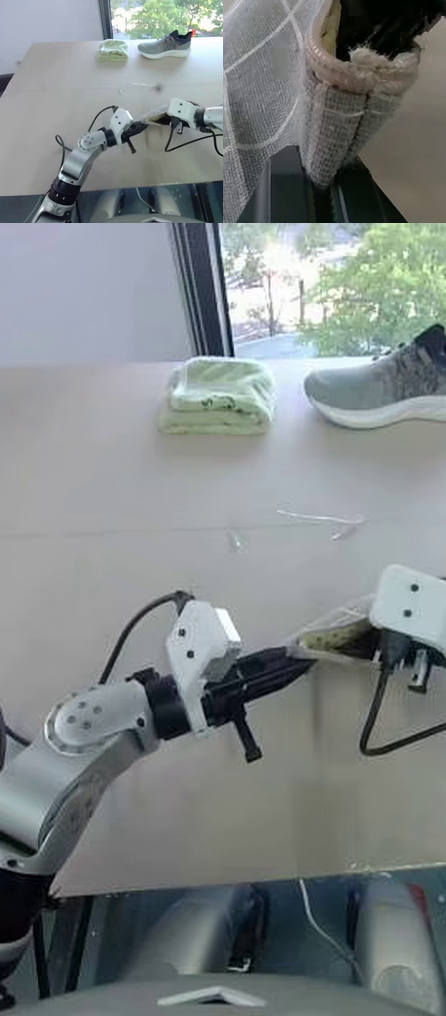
Q: Please report the distance between the lens and the spot at (308, 61). Answer in a sentence.
A: By my estimate, the spot at (308, 61) is 6.6 centimeters from the camera.
Q: How far does the camera sit from the spot at (332, 148)? Answer in a sentence.
A: In this image, the depth of the spot at (332, 148) is roughly 7.1 centimeters.
Q: What's the distance from my viewpoint to the spot at (317, 143)? Tell me briefly.
A: The camera depth at the spot at (317, 143) is 7.1 centimeters.
Q: Between the spot at (234, 197) and the spot at (287, 60), which is further from where the shot was taken? Answer in a sentence.
A: Between the spot at (287, 60) and the spot at (234, 197), the object deeper in the scene is the spot at (287, 60).
Q: Depth estimate for the spot at (336, 155), please. Tell me briefly.
A: The depth of the spot at (336, 155) is 7.2 centimeters.
